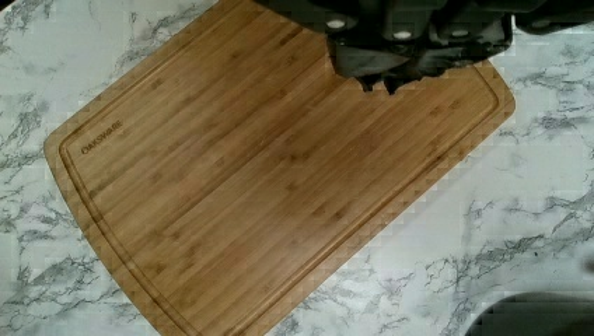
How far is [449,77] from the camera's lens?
1.432 feet

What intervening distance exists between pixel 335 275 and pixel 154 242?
0.179m

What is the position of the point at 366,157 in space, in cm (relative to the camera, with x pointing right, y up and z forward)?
(6.2, 0.6, 42.5)

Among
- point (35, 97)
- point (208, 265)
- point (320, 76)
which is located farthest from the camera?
point (35, 97)

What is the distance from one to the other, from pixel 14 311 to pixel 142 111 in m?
0.236

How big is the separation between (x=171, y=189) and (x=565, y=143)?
1.301 ft

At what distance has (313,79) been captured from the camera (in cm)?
44.5

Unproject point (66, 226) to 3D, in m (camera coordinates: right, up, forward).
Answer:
(-0.241, -0.064, 0.442)

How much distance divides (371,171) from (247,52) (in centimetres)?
18.1

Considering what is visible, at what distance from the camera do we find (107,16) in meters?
0.492

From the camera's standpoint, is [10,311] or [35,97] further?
[35,97]

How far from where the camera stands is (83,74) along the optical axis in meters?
0.477

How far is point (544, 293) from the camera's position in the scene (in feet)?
1.344

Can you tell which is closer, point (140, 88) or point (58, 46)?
point (140, 88)

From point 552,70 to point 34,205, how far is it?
55.6 centimetres

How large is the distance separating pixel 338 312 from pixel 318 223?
87 mm

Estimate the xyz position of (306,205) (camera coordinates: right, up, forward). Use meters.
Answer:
(0.002, -0.040, 0.419)

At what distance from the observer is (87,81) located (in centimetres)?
47.5

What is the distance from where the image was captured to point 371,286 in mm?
417

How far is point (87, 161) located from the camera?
44.7 cm

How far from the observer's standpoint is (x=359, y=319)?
41.3 cm

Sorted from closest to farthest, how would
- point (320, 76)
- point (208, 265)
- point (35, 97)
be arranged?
point (208, 265) < point (320, 76) < point (35, 97)

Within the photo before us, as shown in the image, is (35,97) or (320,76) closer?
(320,76)
